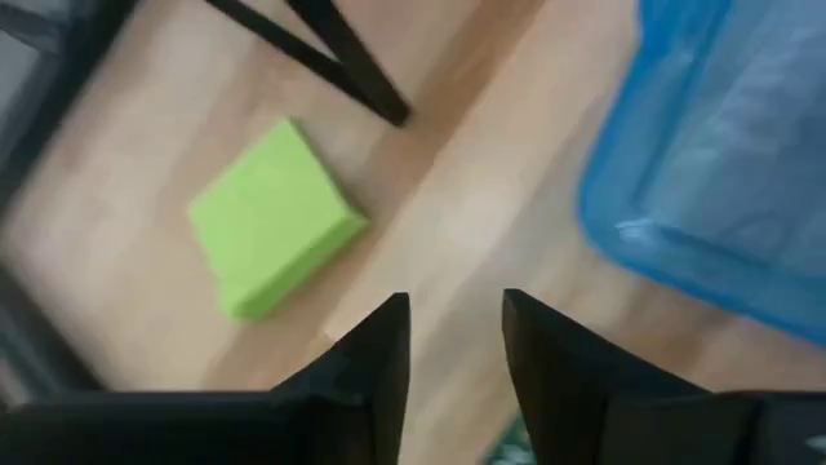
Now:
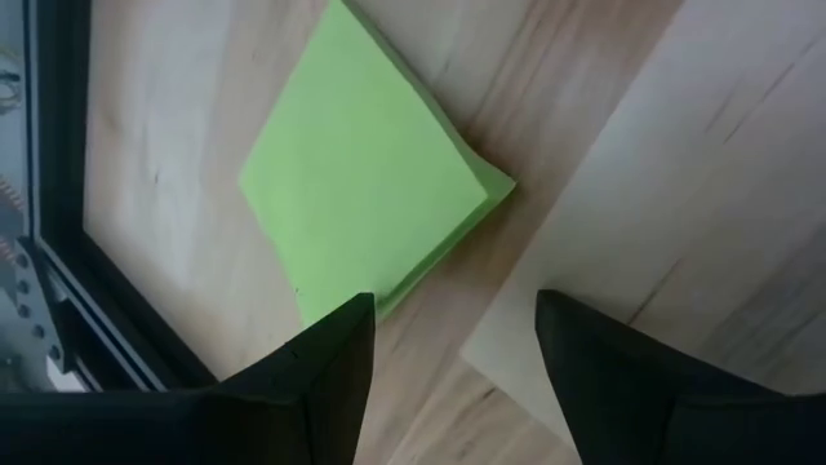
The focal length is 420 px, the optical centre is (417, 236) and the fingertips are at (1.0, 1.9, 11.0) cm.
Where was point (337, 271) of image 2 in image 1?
[250, 265]
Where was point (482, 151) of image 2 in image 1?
[351, 201]
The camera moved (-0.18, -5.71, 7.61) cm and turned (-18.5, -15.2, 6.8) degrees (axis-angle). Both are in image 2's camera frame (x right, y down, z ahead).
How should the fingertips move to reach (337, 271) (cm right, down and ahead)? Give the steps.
In image 1: (250, 265)
Lens distortion: small
Corrected for the turn = (250, 265) rotated by (18.5, 15.2, -6.8) degrees = (364, 142)
Shift in y = 142 - 271 = -129 px
Pixels from centre = 142 - 236 = -94 px
Depth = (focal length × move down - pixels from centre × move ahead) / shift = (420 × (-5.71) - (-94) × 7.61) / (-129) = (-2398.2 - (-715.34)) / (-129) = -1682.86 / (-129) = 13.0 cm
Right of the camera = (x - centre x) × depth / focal length = (337 - 417) × 13.0 / 420 = -2.5 cm
Down from the camera = (y - centre y) × depth / focal length = (271 - 236) × 13.0 / 420 = 1.1 cm
Offset = (right, down, depth) - fingertips = (-2.5, 1.1, 13.0) - (1.0, 1.9, 11.0) = (-3.5, -0.8, 2.0) cm
Between the fingers? no
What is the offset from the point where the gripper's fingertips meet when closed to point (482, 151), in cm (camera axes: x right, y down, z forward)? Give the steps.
In image 1: (351, 201)
Lens distortion: small
Corrected for the turn = (351, 201) rotated by (18.5, 15.2, -6.8) degrees = (451, 58)
Shift in y = 58 - 151 = -93 px
Pixels from centre = 58 - 236 = -178 px
Depth = (focal length × move down - pixels from centre × move ahead) / shift = (420 × (-5.71) - (-178) × 7.61) / (-93) = (-2398.2 - (-1354.58)) / (-93) = -1043.62 / (-93) = 11.2 cm
Right of the camera = (x - centre x) × depth / focal length = (482 - 417) × 11.2 / 420 = 1.7 cm
Down from the camera = (y - centre y) × depth / focal length = (151 - 236) × 11.2 / 420 = -2.3 cm
Offset = (right, down, depth) - fingertips = (1.7, -2.3, 11.2) - (1.0, 1.9, 11.0) = (0.7, -4.2, 0.2) cm
Between the fingers? no
